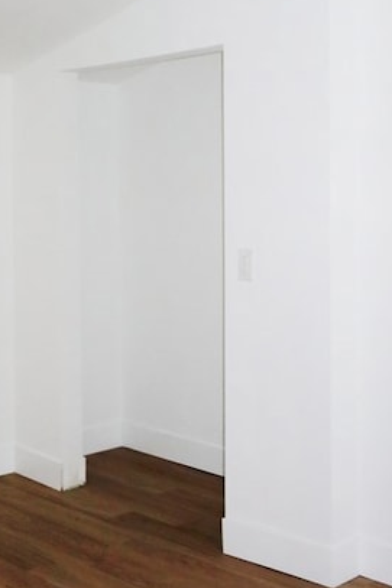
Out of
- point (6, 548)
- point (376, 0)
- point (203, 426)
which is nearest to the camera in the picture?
point (376, 0)

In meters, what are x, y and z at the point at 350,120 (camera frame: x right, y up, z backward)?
(0.57, 0.65, -3.56)

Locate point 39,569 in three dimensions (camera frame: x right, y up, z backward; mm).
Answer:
(-604, -1077, -3977)

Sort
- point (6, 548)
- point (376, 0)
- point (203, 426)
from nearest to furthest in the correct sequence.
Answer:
point (376, 0) < point (6, 548) < point (203, 426)

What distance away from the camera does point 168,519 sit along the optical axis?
4.49 metres

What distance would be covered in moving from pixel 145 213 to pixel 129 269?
358 mm

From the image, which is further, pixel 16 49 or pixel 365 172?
pixel 16 49

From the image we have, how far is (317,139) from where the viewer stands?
3.54 meters

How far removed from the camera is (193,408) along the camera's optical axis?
17.3ft

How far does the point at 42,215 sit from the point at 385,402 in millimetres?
2168

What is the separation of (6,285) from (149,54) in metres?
1.62

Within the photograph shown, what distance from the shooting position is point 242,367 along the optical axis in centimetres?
391

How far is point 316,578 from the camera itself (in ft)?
12.1

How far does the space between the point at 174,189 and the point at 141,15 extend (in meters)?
1.20

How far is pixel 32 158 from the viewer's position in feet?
16.5

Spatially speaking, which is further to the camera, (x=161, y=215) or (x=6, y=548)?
(x=161, y=215)

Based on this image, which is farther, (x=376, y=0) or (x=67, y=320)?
(x=67, y=320)

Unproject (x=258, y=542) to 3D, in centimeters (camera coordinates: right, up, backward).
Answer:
(25, -97, -390)

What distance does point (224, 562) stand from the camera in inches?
155

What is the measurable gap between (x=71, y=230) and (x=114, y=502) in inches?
52.7

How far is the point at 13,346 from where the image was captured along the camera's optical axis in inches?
209

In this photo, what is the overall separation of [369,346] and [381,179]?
0.62m

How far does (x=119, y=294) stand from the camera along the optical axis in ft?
18.6
